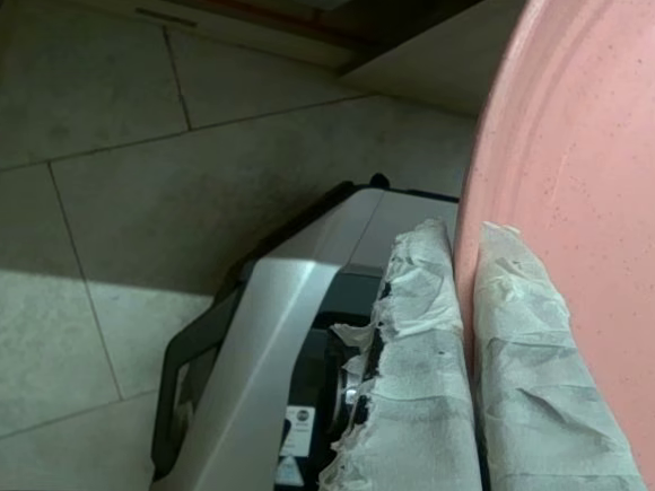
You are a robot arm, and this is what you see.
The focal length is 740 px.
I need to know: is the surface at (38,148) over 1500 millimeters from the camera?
no
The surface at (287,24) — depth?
The camera is 92.0 centimeters from the surface at (287,24).
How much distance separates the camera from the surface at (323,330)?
About 84.2 centimeters from the camera.
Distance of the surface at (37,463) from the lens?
Depth: 99.0 centimeters.
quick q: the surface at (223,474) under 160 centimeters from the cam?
yes
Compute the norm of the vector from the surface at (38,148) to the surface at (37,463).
Around 41.1 centimeters, point to point.
